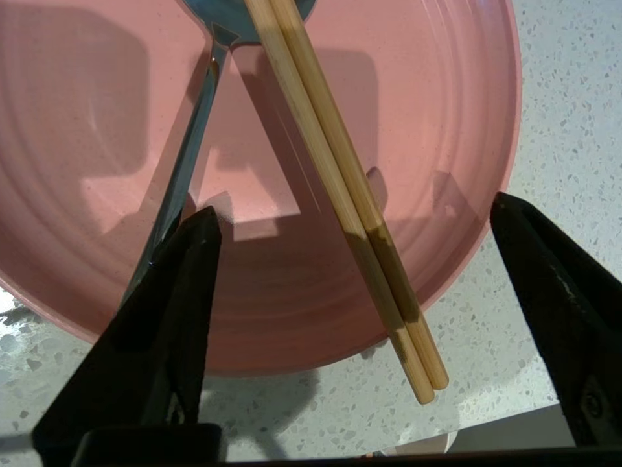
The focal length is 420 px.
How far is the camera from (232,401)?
0.167m

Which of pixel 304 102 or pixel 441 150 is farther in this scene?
pixel 441 150

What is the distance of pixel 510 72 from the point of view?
0.546 feet

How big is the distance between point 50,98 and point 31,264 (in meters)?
0.054

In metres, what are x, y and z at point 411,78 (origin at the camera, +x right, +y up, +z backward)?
(0.043, 0.066, -0.179)

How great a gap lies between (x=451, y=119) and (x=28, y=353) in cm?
18.4

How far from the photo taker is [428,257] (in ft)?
0.551

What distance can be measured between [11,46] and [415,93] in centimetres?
14.4

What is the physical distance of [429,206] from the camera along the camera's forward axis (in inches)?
6.89

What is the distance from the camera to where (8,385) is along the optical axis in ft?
0.469

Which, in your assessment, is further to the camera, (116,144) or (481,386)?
(481,386)

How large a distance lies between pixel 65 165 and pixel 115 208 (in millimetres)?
20

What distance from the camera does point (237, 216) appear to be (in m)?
0.158

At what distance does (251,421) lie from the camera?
17.1 centimetres

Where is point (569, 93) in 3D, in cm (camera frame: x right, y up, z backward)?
(14.2, 7.7, -22.6)

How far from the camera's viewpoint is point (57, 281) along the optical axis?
0.124 m

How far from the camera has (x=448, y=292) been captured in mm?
204

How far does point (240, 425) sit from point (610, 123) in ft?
0.835

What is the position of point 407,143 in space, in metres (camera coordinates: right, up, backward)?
(0.041, 0.038, -0.177)

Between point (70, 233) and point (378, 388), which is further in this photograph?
point (378, 388)
